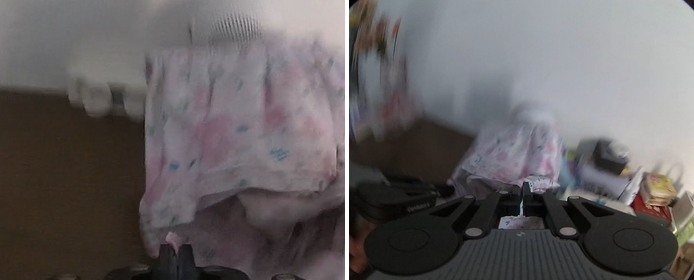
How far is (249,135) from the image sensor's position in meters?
0.167

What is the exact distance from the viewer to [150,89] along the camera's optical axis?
0.690 feet

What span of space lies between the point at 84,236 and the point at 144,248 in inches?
1.49

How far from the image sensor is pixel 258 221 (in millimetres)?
159

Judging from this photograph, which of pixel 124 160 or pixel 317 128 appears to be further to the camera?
pixel 124 160

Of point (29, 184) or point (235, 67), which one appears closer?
point (235, 67)

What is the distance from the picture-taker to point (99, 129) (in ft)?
0.955

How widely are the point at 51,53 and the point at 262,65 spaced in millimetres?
225

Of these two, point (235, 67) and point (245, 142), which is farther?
point (235, 67)

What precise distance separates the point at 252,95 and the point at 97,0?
7.80 inches

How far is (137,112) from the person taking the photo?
309 millimetres

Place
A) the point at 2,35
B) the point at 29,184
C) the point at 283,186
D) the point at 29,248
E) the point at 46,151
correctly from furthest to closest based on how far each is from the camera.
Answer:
the point at 2,35 → the point at 46,151 → the point at 29,184 → the point at 29,248 → the point at 283,186

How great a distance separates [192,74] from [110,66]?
0.518 feet

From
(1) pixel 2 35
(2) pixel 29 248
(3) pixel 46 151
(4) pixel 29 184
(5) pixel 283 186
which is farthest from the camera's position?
(1) pixel 2 35

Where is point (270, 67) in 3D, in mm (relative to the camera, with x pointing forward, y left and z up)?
(191, -58, 44)

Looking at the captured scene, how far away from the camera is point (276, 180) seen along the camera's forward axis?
0.155 meters

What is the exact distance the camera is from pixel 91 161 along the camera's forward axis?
253mm

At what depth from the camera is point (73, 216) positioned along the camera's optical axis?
8.06 inches

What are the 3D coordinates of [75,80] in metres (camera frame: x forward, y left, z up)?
(0.315, 0.093, 0.059)

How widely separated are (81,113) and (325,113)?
0.708 feet

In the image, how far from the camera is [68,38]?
317 millimetres

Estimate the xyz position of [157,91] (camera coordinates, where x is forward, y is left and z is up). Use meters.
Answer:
(0.205, 0.009, 0.030)
